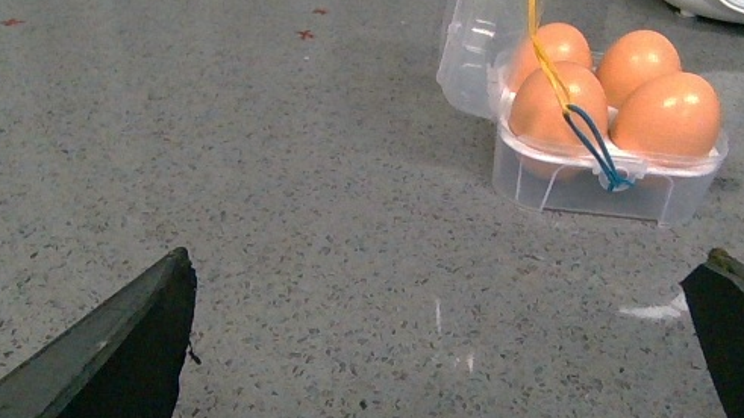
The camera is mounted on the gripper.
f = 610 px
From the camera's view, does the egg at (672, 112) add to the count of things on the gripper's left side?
no

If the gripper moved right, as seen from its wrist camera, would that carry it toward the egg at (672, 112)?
yes

